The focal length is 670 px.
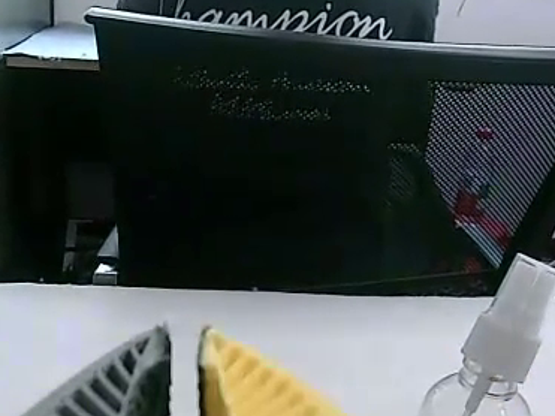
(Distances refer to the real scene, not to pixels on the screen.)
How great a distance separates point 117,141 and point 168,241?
13.4cm

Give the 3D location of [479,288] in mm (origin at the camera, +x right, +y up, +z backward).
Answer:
(229, -91, -793)

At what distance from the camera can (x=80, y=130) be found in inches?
83.33

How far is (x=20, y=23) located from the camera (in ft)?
6.794

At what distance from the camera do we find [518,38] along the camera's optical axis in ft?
9.153

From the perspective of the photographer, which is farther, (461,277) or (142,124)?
(461,277)

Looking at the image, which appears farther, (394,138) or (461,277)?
(461,277)

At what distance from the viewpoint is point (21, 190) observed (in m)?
2.035

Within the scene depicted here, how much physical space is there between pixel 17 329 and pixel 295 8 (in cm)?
59.8

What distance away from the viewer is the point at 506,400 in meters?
0.258

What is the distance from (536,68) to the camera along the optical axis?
606 millimetres

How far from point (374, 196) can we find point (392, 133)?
80 mm

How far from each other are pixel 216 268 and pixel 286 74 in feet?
0.826

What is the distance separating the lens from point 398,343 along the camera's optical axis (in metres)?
0.491

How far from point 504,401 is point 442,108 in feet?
1.361

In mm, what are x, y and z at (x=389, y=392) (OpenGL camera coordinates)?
(70, -117, -435)

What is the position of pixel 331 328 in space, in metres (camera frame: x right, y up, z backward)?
(0.039, -0.088, -0.502)

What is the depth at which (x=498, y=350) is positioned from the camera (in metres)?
0.250

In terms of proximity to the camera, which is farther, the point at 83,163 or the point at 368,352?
the point at 83,163

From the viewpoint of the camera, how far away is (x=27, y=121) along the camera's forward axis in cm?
206.4

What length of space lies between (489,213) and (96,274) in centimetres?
47.5

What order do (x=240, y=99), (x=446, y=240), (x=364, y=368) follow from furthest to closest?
(x=446, y=240)
(x=240, y=99)
(x=364, y=368)

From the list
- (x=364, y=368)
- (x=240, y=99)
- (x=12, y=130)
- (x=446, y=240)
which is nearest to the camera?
(x=364, y=368)
